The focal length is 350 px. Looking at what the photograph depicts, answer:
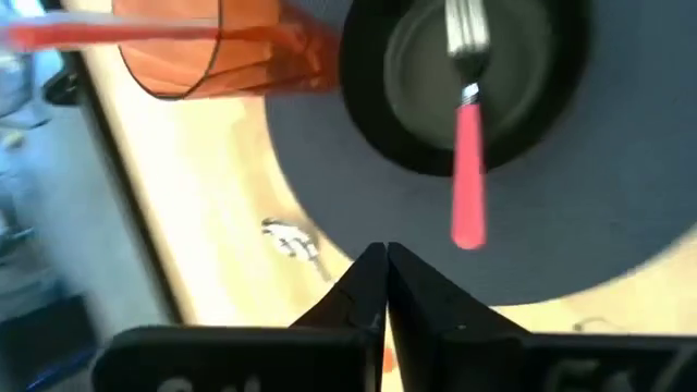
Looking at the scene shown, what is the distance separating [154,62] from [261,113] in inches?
7.29

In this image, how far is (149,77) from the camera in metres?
0.214

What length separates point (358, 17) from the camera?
275 mm

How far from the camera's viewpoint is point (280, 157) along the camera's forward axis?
39.0cm

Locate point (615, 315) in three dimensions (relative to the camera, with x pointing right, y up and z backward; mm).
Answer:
(201, -88, -265)

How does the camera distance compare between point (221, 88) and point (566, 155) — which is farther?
point (566, 155)

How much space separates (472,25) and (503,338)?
278 mm

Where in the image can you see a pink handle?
(468,173)

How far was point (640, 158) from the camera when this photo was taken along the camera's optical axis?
241 millimetres

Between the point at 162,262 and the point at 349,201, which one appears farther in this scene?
the point at 162,262

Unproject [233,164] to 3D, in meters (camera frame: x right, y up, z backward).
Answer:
(-0.146, 0.043, -0.434)

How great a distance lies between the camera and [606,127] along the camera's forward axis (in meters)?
0.249

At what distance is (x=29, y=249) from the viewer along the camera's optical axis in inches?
103.63

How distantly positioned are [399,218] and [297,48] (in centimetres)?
17.3

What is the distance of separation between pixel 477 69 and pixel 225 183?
1.052 ft

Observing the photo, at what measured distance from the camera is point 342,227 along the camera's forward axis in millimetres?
368

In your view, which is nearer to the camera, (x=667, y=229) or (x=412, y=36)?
(x=667, y=229)

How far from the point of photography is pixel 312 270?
1.313 ft
